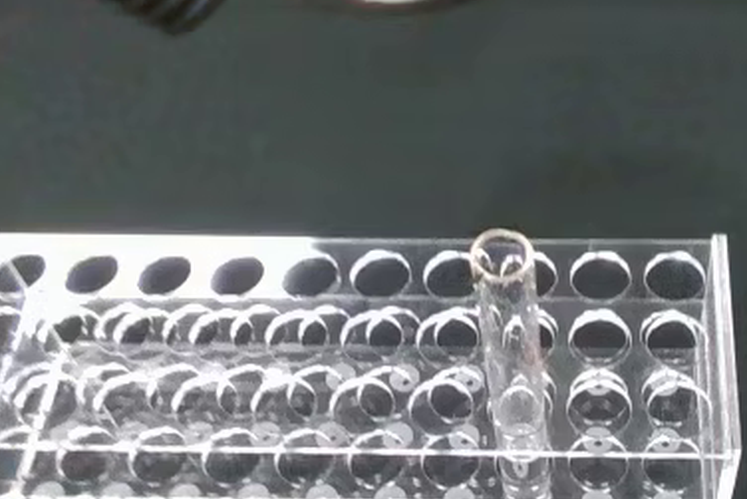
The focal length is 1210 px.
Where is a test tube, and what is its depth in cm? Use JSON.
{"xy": [505, 265], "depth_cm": 30.6}
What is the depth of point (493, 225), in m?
0.494
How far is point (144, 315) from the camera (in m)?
0.409
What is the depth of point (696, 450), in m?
0.366
